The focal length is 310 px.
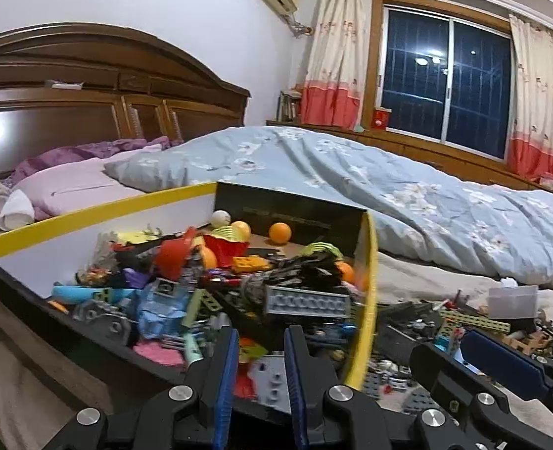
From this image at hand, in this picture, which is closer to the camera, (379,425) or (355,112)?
(379,425)

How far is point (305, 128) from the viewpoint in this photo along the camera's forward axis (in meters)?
2.51

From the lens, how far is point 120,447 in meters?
0.06

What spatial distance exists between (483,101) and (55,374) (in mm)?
3312

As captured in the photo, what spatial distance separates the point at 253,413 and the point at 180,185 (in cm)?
69.9

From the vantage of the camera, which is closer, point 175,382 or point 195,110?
point 175,382

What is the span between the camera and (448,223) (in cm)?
62.5

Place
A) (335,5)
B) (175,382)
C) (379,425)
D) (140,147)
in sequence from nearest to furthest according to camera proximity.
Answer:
(379,425) → (175,382) → (140,147) → (335,5)

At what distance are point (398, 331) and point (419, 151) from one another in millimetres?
2291

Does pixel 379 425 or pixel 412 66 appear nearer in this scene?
pixel 379 425

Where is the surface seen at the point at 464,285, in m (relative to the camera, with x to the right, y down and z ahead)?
(0.344, 0.100, 0.471)

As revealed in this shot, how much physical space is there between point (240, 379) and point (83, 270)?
26.4cm

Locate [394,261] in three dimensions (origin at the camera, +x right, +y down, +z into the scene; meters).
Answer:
(0.224, 0.065, 0.541)

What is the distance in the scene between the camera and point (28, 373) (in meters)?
0.17

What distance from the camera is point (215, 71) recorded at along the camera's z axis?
1.72m

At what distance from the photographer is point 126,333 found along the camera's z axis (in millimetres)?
170

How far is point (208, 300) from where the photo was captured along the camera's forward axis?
0.23 m

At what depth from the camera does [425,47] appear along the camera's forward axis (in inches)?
93.59

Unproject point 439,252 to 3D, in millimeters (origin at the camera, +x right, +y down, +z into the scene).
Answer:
(337, 49, 563)

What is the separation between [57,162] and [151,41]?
0.77 metres

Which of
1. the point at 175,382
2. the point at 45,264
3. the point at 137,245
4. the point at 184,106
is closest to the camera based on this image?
the point at 175,382

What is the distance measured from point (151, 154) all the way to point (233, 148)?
0.26 metres

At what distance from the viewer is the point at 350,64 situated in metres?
2.38
